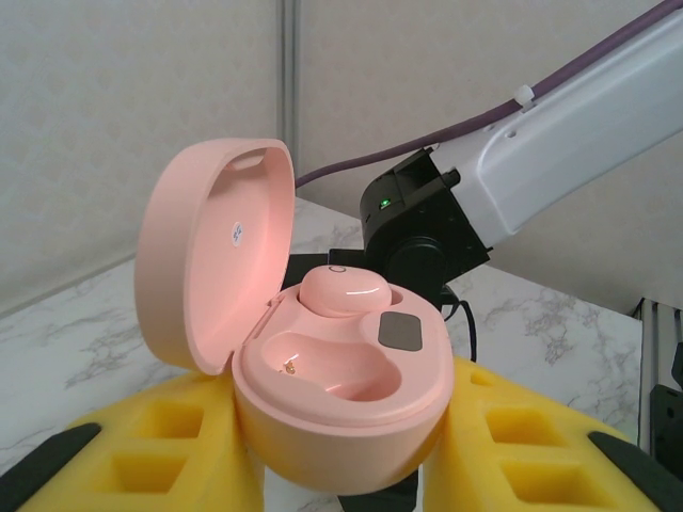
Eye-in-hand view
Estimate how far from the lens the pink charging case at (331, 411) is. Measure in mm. 61 millimeters
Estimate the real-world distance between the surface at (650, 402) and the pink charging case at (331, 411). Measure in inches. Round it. 23 inches
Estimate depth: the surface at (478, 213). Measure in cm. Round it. 23 centimeters
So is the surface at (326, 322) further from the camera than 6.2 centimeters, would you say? Yes
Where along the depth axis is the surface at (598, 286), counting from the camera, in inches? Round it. 28 inches
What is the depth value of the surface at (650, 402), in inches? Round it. 19 inches
